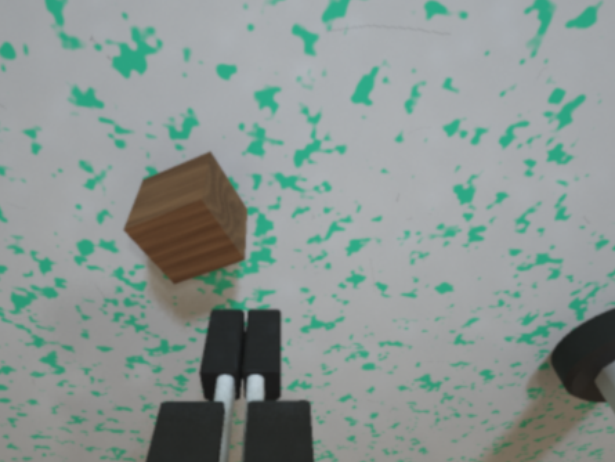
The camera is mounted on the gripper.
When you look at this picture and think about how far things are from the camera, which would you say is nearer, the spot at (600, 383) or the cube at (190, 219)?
The cube at (190, 219)
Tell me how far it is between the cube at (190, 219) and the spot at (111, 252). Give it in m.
0.072 m
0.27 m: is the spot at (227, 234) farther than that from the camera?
No
